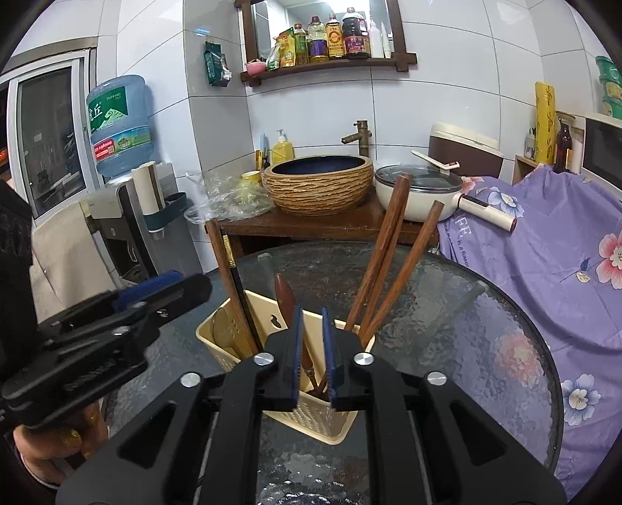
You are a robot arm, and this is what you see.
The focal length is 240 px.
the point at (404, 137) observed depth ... 893 mm
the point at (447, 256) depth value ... 581 mm
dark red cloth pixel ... no dark red cloth in this image
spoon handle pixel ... (285, 298)
